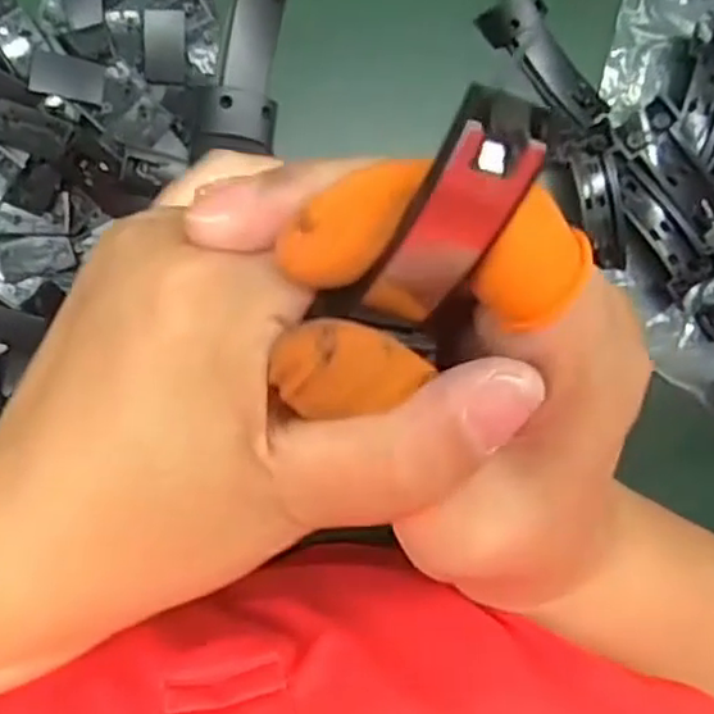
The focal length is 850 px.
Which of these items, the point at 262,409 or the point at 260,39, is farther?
the point at 260,39

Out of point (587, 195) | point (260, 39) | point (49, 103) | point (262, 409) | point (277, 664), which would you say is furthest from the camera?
point (587, 195)

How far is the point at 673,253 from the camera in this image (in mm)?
352

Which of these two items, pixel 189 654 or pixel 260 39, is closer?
pixel 189 654

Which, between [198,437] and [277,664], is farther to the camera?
[277,664]

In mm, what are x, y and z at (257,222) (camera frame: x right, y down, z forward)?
(-18, -24, 152)

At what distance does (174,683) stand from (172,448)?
7.7cm

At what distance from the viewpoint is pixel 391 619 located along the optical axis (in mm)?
216

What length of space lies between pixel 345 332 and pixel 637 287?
0.800 feet

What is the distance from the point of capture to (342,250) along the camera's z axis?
0.144 m

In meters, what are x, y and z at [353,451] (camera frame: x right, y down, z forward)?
(-0.001, 0.017, 0.148)

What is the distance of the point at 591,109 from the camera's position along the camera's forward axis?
34.1cm

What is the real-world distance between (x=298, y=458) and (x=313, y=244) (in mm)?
39

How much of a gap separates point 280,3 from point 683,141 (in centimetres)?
18.4

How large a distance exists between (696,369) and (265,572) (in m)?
0.210

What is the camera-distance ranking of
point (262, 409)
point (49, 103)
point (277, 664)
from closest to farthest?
point (262, 409) → point (277, 664) → point (49, 103)

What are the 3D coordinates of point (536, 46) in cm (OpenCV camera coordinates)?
(7.1, -12.4, 33.7)

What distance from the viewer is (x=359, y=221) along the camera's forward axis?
0.142m

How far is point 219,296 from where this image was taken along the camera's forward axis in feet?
0.498

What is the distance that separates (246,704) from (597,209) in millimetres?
237

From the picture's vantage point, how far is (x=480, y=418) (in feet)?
0.482

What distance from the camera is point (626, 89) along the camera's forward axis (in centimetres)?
34.9

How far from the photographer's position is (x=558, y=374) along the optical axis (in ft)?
0.531
